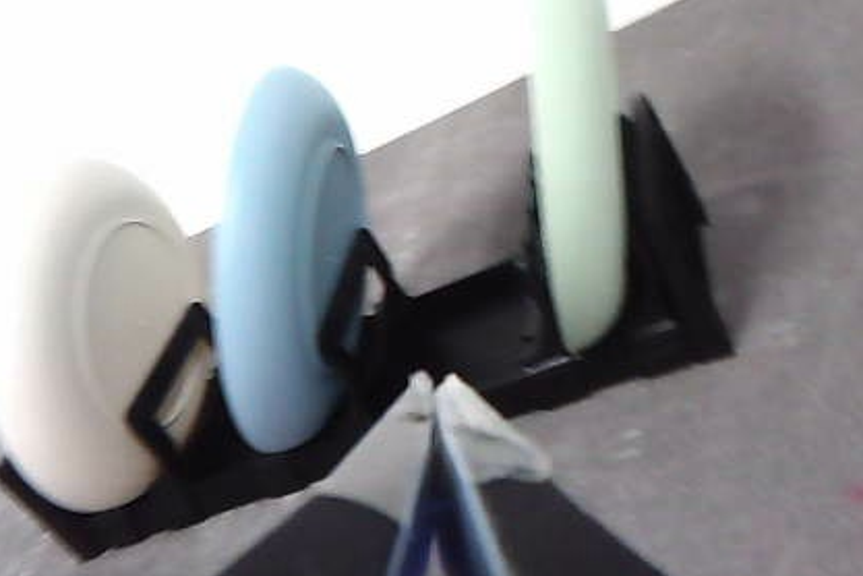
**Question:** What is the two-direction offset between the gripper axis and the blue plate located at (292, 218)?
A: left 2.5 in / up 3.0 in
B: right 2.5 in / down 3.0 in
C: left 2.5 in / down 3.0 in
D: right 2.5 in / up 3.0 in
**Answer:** C

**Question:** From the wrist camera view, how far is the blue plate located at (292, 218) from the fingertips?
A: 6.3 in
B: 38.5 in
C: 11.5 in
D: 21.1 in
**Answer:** C

